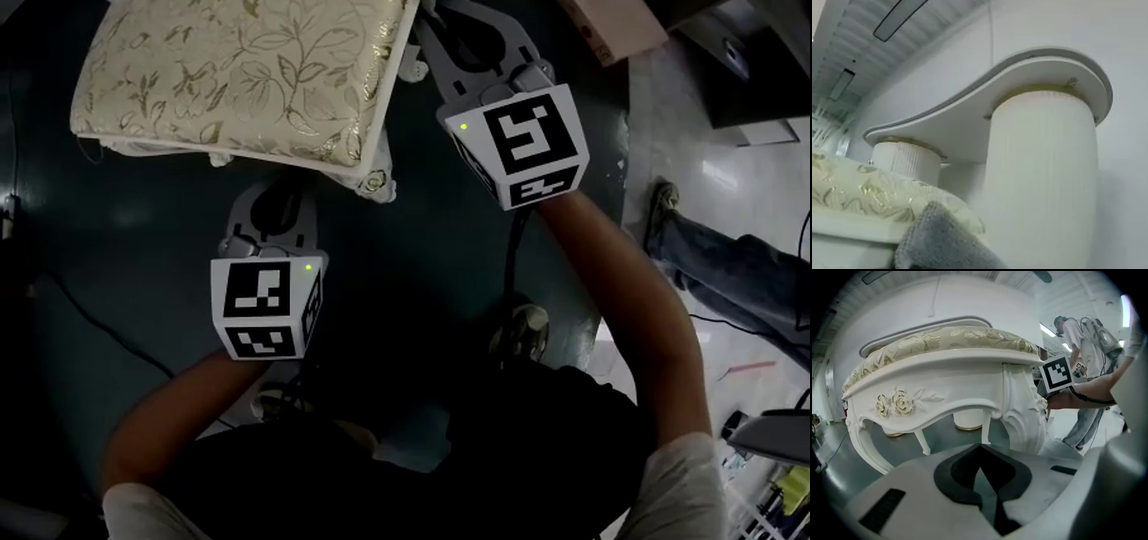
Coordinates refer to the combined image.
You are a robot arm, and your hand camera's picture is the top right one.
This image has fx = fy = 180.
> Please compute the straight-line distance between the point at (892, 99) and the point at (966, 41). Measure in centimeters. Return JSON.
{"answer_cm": 121.0}
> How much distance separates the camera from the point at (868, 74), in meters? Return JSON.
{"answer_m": 2.686}
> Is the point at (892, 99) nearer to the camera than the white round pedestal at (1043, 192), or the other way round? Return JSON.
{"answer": "white round pedestal at (1043, 192)"}
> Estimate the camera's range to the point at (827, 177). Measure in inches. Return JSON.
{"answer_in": 2.4}
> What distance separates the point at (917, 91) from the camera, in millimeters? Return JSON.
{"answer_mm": 1850}
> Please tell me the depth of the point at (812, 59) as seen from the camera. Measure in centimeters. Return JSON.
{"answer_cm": 205.4}
